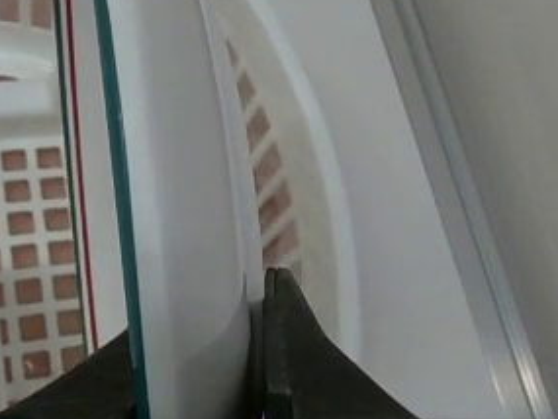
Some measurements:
Which is further into the scene, pixel 192,169 or pixel 49,349?
pixel 49,349

depth of pixel 0,47
In cm, please. No need to be exact. Number only.
50

Tell me how far into the scene pixel 298,10 sits, measured from the camera. In cm, please. No need to be exact. Number only.
61

Camera distance of pixel 145,296? In cm, please. No need to be exact. Number only.
9

Taking 40 centimetres as the threshold, is pixel 557,343 beyond it from the camera? (Y/N)
Y

Could you estimate how far pixel 339,49 is from the camera? In cm, please. No need to be exact. Number only.
61

